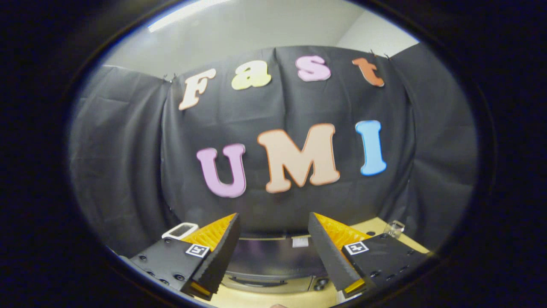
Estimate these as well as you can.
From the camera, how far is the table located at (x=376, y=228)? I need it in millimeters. 528
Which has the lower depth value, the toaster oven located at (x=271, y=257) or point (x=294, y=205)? toaster oven located at (x=271, y=257)
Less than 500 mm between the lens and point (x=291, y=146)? nope
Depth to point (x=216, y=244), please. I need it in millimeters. 76
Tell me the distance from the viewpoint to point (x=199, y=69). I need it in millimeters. 706
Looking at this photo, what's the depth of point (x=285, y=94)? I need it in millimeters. 634
